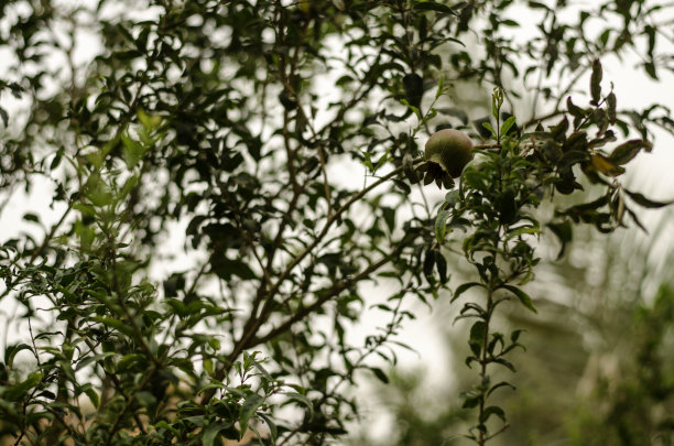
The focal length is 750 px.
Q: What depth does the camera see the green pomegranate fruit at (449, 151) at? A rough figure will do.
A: The camera is 32 in from the green pomegranate fruit at (449, 151).
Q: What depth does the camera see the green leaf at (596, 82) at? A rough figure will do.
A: The camera is 32 in from the green leaf at (596, 82).
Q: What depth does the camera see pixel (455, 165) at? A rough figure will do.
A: The camera is 32 in from pixel (455, 165).
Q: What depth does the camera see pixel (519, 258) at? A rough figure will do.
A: The camera is 34 in from pixel (519, 258).
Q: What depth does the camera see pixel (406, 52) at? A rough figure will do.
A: The camera is 40 in from pixel (406, 52).
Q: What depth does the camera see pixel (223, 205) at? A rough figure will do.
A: The camera is 43 in from pixel (223, 205).
